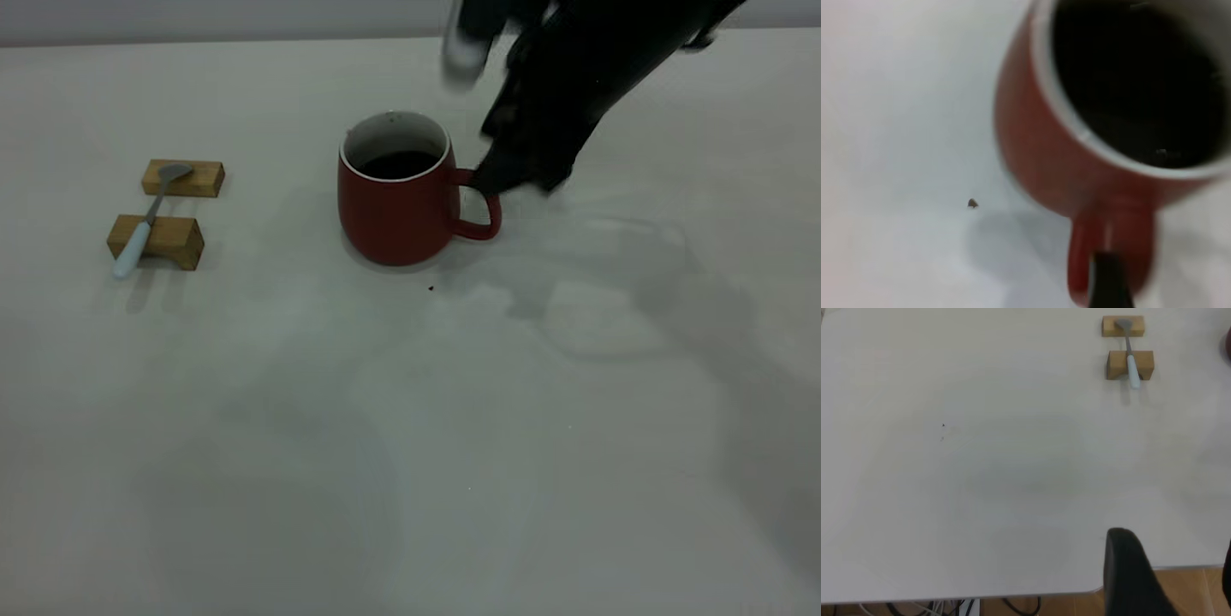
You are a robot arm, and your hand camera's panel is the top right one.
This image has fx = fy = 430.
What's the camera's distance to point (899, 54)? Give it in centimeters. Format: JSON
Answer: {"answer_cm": 22.6}
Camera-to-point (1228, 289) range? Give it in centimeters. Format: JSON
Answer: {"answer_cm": 22.1}
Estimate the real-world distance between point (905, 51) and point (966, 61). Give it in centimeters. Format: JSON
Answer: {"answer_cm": 3.2}
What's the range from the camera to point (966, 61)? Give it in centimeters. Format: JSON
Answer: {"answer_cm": 23.0}
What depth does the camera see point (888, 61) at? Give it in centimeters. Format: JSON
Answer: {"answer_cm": 22.4}
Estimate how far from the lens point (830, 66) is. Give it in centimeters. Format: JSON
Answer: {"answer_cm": 21.8}
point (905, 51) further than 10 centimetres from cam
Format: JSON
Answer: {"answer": true}
